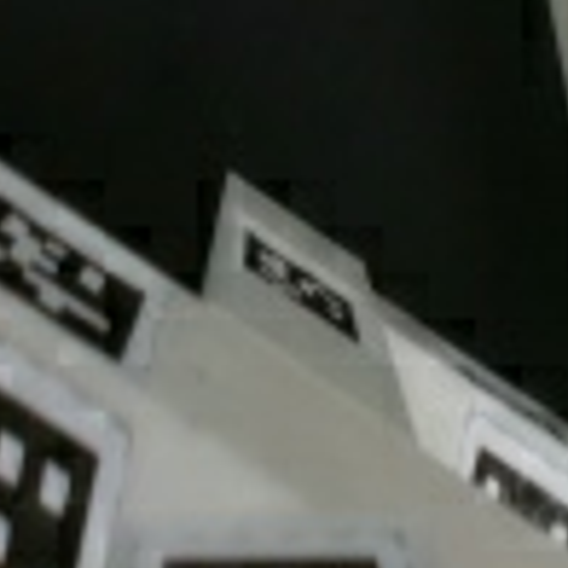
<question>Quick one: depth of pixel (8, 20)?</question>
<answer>I'd say 183 mm.</answer>
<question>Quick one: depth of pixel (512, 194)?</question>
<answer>I'd say 188 mm.</answer>
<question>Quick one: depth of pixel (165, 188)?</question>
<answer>I'd say 188 mm.</answer>
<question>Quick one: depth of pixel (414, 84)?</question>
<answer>I'd say 185 mm.</answer>
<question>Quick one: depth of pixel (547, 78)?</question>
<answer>I'd say 186 mm.</answer>
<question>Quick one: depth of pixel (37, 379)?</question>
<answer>I'd say 91 mm.</answer>
